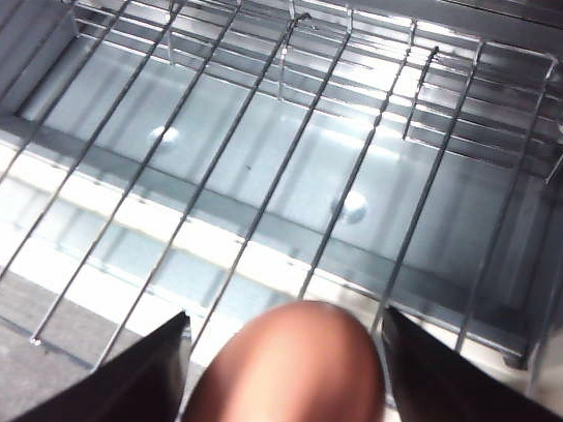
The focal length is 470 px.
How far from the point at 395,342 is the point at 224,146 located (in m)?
0.15

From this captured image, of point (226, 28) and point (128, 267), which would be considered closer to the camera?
point (128, 267)

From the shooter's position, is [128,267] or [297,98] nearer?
[128,267]

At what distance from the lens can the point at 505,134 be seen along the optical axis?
0.23 metres

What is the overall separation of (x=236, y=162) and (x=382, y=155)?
0.246ft

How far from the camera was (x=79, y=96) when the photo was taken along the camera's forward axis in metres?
0.27

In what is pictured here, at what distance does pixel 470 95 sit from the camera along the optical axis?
0.24 m

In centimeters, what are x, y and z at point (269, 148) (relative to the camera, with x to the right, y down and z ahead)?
(-0.6, -3.3, 24.5)

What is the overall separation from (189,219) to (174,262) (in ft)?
0.07

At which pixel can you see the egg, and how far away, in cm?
[283,394], 9.3 cm

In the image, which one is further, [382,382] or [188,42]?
[188,42]

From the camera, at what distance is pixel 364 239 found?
0.22 metres

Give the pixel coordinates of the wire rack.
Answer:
[288, 156]

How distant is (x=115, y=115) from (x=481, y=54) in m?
0.20

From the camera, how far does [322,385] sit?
95mm

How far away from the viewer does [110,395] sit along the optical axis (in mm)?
80

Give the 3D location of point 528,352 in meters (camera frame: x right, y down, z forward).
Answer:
(0.094, 0.054, 0.177)

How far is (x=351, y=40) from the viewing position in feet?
0.83

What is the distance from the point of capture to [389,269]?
20.8cm
